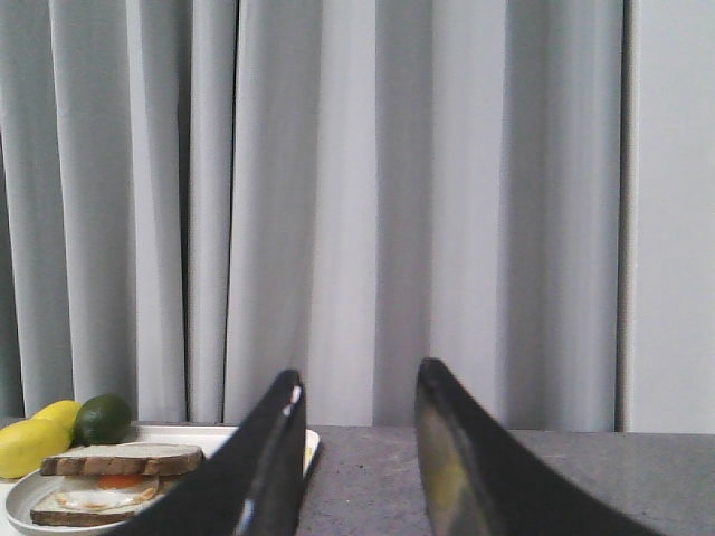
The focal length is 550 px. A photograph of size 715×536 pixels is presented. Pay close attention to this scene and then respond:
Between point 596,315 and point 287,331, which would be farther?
point 287,331

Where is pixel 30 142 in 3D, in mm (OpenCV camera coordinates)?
(-471, -165, 809)

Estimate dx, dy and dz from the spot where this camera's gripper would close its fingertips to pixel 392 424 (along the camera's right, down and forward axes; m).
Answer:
(0.053, 0.214, 0.682)

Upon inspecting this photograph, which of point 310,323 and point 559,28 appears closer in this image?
point 559,28

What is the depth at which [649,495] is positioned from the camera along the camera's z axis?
57.5 centimetres

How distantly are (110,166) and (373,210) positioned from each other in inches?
15.69

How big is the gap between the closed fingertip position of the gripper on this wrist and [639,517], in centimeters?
54.8

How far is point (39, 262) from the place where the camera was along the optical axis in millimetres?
837

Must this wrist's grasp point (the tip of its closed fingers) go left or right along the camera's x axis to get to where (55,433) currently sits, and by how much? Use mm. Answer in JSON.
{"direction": "left", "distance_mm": 359}

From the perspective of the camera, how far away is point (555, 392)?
0.771 meters

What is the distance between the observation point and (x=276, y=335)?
820 mm

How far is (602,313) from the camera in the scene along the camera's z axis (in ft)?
2.406

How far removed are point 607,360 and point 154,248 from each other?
0.637 meters

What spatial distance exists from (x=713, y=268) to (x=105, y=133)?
841 mm

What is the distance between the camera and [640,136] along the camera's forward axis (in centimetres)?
69.9

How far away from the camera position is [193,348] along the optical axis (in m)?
0.806

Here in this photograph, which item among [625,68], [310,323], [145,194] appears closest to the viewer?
[625,68]

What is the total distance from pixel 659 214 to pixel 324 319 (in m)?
0.469

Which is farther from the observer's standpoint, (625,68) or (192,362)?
(192,362)

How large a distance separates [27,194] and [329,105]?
0.463 m

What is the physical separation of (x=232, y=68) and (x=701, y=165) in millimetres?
620

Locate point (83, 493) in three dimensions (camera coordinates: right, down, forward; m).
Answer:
(-0.269, 0.236, 0.552)

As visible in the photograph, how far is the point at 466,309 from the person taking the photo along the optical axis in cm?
77.2

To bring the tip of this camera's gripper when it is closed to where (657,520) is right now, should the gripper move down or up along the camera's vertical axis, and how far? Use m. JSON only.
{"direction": "down", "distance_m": 0.222}

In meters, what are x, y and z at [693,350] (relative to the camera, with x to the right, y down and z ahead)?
(0.431, 0.120, 0.705)

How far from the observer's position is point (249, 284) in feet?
2.565

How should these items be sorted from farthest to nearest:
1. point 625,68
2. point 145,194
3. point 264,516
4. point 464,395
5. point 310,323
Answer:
point 310,323
point 145,194
point 625,68
point 464,395
point 264,516
